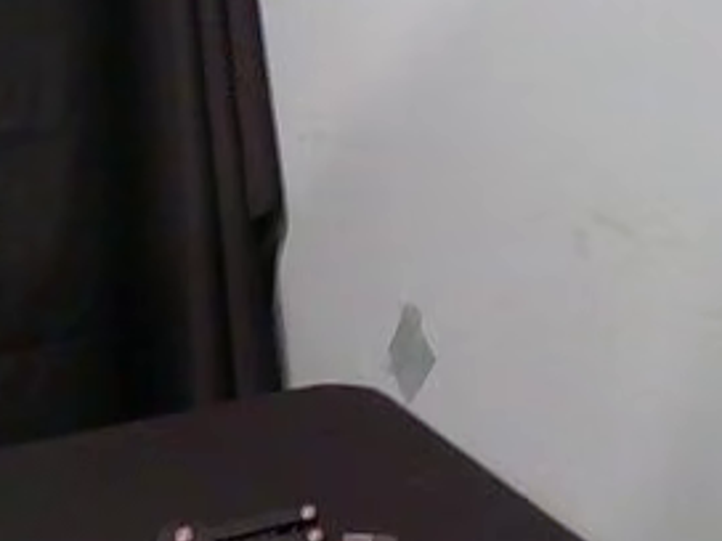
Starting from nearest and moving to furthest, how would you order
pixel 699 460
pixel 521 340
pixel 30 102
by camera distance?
pixel 699 460
pixel 521 340
pixel 30 102

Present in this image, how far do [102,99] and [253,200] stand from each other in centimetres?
14.7

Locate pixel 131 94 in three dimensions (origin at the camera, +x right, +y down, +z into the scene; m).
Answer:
(-0.189, -0.143, 0.882)

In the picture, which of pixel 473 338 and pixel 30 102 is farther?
pixel 30 102

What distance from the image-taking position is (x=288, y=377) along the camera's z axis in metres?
0.966

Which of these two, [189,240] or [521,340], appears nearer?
[521,340]

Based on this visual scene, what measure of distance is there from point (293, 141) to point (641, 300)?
0.416m

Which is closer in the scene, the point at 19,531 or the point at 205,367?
the point at 19,531

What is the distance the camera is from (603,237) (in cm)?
54.8

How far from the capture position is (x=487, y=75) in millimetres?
621

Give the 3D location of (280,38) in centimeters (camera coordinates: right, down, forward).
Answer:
(-6.5, -18.2, 86.5)

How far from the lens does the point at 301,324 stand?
92.2 centimetres

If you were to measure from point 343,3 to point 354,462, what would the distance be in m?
0.321

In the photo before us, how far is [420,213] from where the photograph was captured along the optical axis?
2.325 ft

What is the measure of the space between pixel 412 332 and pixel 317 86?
0.210 metres

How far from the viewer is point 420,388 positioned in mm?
744

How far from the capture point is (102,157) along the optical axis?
0.880m

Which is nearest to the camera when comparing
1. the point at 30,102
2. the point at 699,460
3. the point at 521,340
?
the point at 699,460

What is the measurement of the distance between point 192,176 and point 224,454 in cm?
27.1

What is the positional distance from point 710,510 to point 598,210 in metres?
0.161

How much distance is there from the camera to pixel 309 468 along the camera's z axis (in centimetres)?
67.6

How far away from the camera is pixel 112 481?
665 mm

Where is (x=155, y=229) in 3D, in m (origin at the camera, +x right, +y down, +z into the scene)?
(-0.175, -0.033, 0.900)
